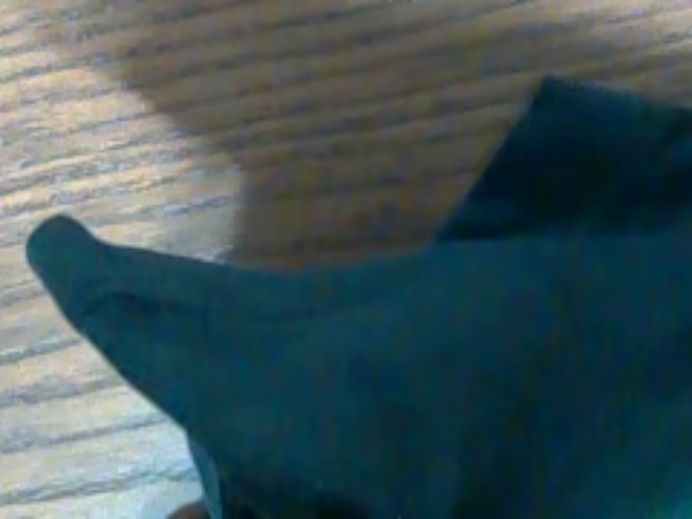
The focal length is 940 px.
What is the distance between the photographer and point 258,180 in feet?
0.61

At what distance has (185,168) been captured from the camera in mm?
188

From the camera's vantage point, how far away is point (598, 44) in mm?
180

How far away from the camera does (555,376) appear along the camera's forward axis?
0.17 m

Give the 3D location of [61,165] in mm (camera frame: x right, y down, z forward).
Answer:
(-57, -19, 189)

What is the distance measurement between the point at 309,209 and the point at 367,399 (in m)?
0.04

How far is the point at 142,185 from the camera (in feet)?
0.62

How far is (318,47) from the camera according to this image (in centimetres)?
18.3

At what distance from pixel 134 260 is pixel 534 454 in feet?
0.28

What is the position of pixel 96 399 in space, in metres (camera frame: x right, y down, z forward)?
(-0.051, 0.029, 0.195)

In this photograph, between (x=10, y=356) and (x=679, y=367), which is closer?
(x=679, y=367)

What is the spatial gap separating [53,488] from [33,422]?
1.5 cm

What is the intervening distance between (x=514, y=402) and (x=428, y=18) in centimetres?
7.5

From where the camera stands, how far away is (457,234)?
183mm

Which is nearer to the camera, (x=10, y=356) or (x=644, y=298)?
(x=644, y=298)

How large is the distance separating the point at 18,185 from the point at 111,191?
0.74 inches

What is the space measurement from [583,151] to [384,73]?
0.04m

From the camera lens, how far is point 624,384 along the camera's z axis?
17.4 cm

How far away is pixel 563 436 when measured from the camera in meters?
0.17

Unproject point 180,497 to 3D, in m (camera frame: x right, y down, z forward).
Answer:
(-0.034, 0.049, 0.198)
